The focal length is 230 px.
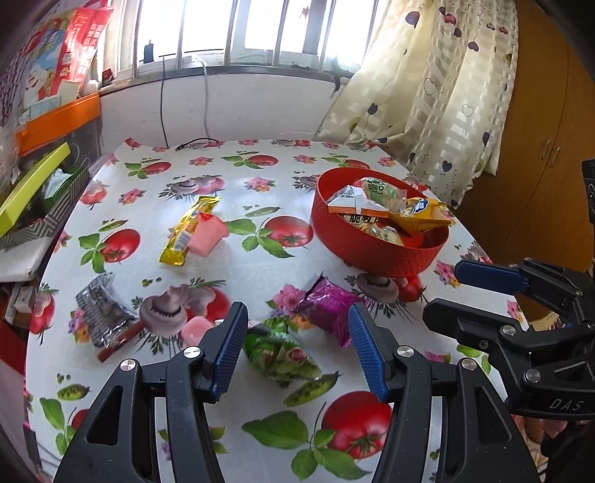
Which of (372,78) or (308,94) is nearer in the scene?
(372,78)

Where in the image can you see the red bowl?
[376,242]

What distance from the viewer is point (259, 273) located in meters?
0.257

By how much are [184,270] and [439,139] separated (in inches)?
38.33

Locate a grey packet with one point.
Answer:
(102, 310)

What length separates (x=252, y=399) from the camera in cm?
15.9

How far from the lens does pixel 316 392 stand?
170mm

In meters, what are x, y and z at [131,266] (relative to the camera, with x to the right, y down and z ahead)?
(-0.203, 0.021, 0.230)

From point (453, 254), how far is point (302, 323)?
0.305 m

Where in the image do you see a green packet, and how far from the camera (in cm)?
(281, 351), 16.1 cm

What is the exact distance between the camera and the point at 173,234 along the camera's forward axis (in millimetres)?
253

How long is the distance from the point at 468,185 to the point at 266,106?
2.982ft

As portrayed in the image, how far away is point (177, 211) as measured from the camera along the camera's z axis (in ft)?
1.035

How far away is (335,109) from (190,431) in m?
0.751

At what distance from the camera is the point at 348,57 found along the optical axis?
1.840 ft

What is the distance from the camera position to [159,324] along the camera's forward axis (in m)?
0.189

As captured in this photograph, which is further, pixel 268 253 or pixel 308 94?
pixel 308 94

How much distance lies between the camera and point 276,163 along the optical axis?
0.486m

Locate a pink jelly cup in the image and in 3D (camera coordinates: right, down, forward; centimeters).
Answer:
(206, 236), at (-10.4, -1.5, 25.3)

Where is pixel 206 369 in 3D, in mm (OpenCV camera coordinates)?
(-33, 44, 71)
